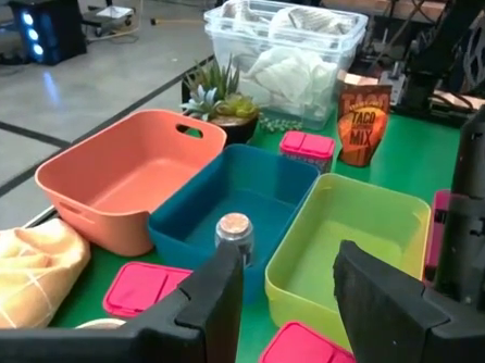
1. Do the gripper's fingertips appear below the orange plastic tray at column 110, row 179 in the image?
yes
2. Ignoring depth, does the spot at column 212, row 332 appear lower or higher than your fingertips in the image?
lower
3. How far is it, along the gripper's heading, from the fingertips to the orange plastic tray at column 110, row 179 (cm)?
~36.8cm
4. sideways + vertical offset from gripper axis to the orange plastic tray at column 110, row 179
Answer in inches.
left 8.3in, then down 3.3in
